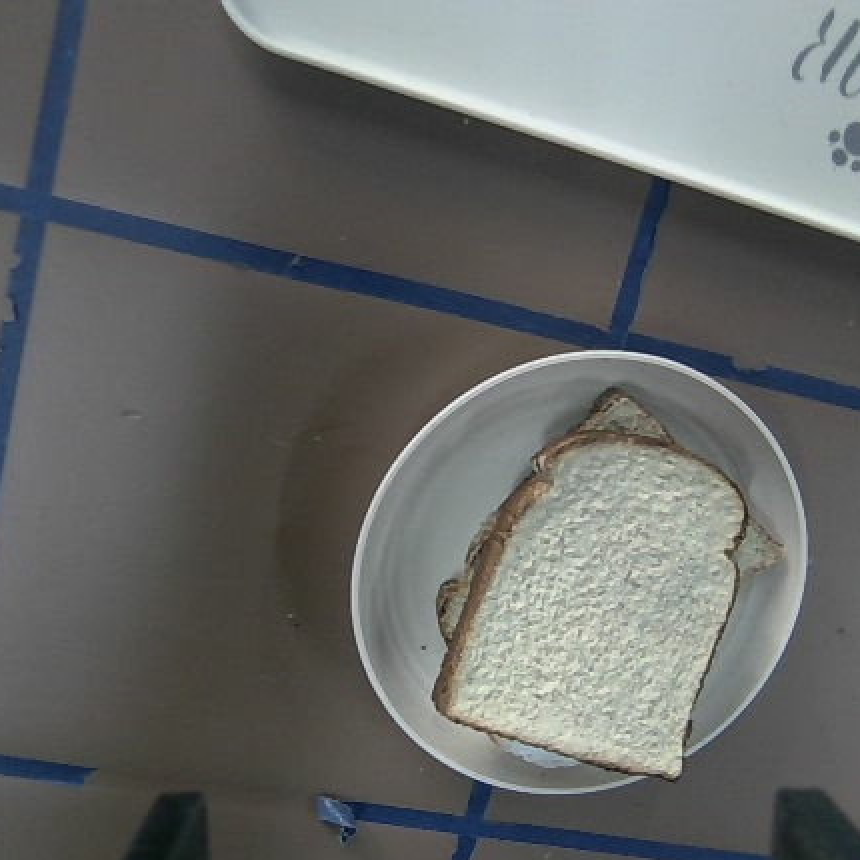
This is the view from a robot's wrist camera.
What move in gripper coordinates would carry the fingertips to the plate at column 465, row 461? Right: 0.009 metres, then up: 0.040 metres, then forward: 0.241 metres.
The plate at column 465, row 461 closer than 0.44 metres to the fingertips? Yes.
